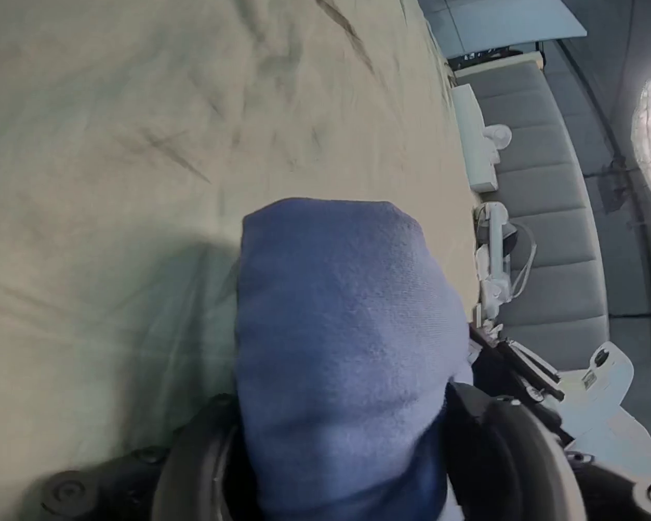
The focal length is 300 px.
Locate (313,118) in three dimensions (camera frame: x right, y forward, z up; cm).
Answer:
(-0.8, 13.9, 7.2)

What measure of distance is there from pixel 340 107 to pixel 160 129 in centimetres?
11.9

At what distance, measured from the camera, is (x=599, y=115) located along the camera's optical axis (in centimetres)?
346.0

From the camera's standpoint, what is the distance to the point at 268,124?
0.11 meters

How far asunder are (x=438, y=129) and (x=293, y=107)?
396mm

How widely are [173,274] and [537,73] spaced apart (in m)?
1.27

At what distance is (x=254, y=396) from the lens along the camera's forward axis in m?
0.07

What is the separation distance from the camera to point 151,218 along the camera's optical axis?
0.07 meters

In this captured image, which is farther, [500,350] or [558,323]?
[558,323]

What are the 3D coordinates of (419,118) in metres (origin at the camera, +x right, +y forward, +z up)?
(0.115, 0.336, 0.184)

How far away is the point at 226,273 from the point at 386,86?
0.24m

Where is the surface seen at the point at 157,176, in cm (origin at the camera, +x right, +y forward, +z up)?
(-4.7, 7.3, 2.3)

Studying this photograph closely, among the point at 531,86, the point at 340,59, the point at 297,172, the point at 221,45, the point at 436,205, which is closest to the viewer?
the point at 221,45

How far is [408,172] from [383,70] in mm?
105

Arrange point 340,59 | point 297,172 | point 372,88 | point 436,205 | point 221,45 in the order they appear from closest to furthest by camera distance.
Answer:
point 221,45
point 297,172
point 340,59
point 372,88
point 436,205

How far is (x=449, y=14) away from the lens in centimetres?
229.1

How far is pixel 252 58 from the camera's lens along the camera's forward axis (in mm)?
104

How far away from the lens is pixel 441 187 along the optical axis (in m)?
0.38

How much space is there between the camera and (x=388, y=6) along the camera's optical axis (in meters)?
0.32

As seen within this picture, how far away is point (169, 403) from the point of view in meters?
0.07

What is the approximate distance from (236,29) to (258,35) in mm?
14

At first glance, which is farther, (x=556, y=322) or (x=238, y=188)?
(x=556, y=322)
